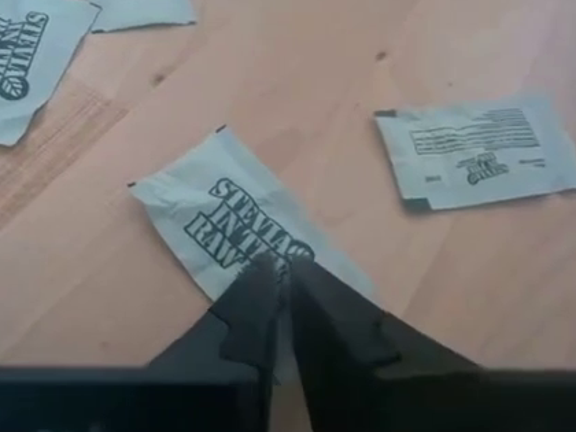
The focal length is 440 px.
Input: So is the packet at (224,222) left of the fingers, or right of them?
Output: left
